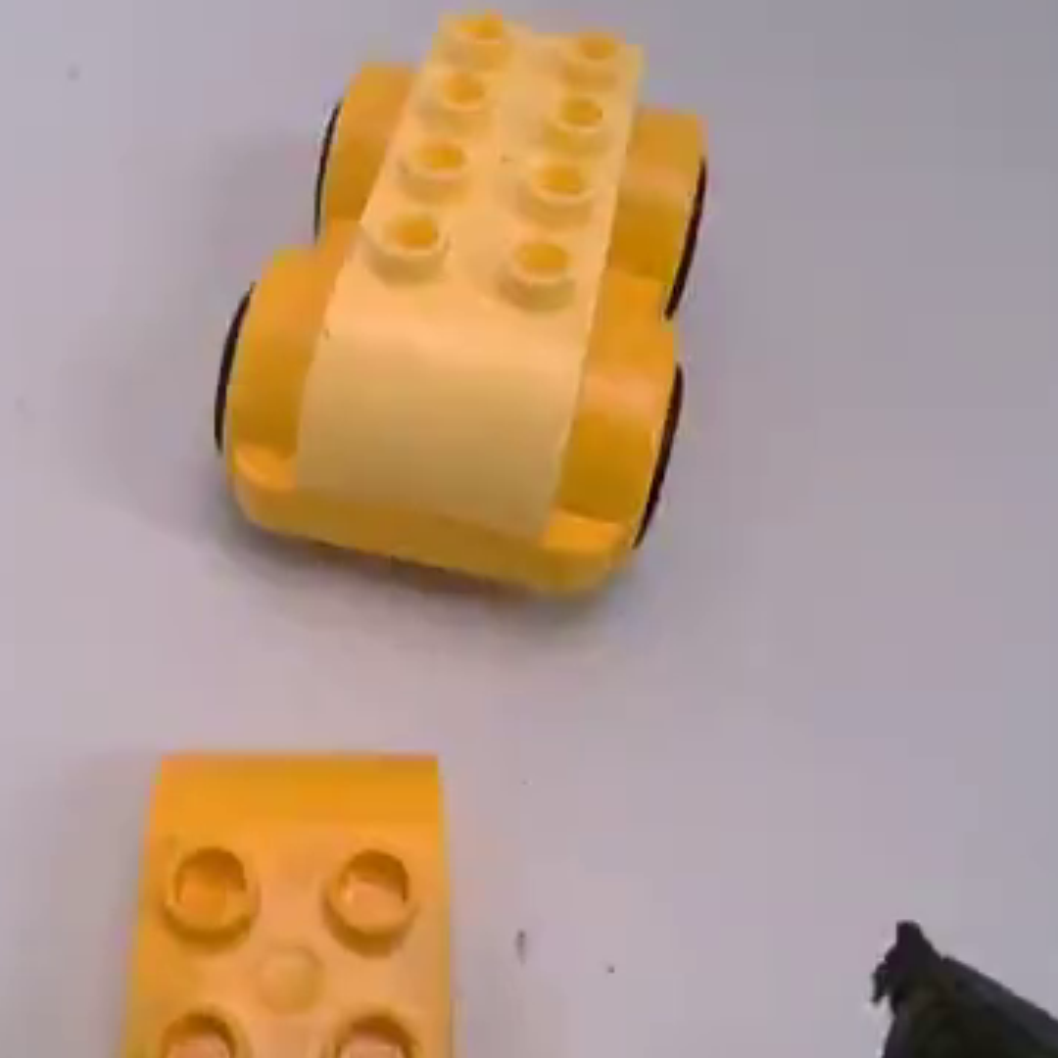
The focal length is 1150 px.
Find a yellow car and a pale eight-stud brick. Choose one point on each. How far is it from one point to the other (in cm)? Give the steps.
Yellow car: at (436, 418), depth ≈ 13.9 cm
Pale eight-stud brick: at (468, 336), depth ≈ 14.0 cm
Gap across the image ≈ 1.1 cm
Depth gap = 14.0 − 13.9 = 0.1 cm
Straight-line distance = √(gap across the image² + depth gap²) = √(1.1² + 0.1²) = 1.1 cm
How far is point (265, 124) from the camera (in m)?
0.227
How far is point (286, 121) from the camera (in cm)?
22.8
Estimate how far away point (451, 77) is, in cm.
16.5
